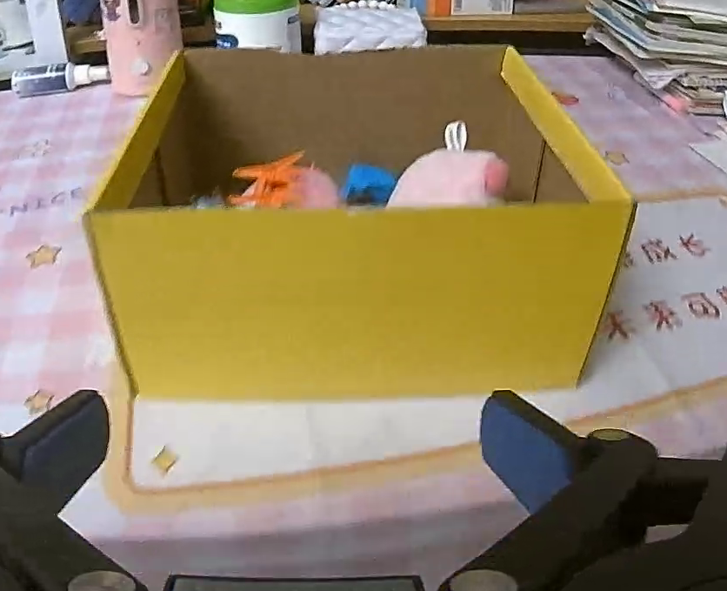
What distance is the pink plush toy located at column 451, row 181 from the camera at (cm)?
It's about 37.7 centimeters away.
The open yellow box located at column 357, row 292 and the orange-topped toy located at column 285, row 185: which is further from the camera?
The more distant is the orange-topped toy.
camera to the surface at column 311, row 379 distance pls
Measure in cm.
It's roughly 32.9 centimeters from the lens.
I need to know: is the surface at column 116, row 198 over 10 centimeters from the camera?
Yes.
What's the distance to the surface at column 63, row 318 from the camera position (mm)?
I'd say 384 millimeters.
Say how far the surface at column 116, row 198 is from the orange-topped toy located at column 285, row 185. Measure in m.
Close to 0.105 meters.
